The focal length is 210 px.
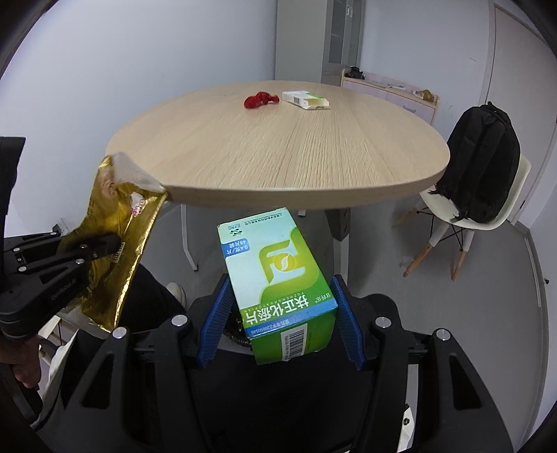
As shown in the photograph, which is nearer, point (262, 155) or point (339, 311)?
point (339, 311)

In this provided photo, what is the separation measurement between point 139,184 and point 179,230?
1.08 metres

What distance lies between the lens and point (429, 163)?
0.25m

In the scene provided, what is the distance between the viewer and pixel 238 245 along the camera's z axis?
0.12 metres

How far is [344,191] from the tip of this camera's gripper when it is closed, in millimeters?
106

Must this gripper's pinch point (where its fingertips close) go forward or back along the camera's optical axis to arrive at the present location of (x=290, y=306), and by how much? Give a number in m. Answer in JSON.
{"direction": "back", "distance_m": 0.031}

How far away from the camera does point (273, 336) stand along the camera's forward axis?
0.09m

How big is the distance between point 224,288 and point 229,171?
0.436 ft

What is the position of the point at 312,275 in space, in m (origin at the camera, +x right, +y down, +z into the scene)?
(0.015, 0.025, 0.109)

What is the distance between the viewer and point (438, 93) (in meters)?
1.27

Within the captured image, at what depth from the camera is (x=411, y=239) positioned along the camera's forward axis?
1.14 metres

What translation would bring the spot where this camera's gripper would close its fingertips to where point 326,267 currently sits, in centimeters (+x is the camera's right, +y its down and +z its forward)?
(20.3, 15.4, 87.4)

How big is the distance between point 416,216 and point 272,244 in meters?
1.50

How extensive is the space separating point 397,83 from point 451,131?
67.2 cm

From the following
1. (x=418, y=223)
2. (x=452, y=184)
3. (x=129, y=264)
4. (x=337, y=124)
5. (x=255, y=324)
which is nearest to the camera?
(x=255, y=324)

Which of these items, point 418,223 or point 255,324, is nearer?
point 255,324

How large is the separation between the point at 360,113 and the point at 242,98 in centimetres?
28.9

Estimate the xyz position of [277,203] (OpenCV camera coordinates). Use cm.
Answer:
(-0.6, -2.1, 19.0)

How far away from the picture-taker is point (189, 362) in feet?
0.20

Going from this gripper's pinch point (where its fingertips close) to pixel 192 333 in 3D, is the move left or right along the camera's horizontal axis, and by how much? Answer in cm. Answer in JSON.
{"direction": "left", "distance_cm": 3.7}

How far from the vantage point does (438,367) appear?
4.5cm

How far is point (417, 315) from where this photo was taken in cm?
80.7

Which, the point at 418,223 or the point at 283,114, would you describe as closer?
the point at 283,114

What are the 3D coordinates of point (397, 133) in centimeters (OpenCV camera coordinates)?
(20.7, -17.2, 32.6)

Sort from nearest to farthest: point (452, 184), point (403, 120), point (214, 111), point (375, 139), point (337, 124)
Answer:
point (375, 139) → point (337, 124) → point (214, 111) → point (403, 120) → point (452, 184)

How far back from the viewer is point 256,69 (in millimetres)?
1196

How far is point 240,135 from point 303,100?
195 millimetres
